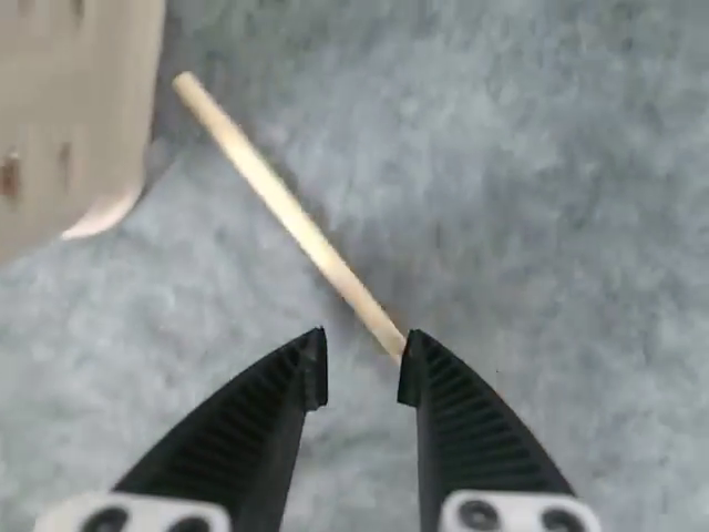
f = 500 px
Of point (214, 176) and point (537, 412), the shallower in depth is point (214, 176).
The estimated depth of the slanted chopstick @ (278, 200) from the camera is 4.7 inches.
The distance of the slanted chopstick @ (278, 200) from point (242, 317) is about 1.3 inches.
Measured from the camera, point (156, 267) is 4.9 inches away.
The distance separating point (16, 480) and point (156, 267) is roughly 2.9 inches.
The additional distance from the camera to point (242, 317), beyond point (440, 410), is 1.2 inches.
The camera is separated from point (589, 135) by 4.8 inches.
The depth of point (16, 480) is 5.4 inches.
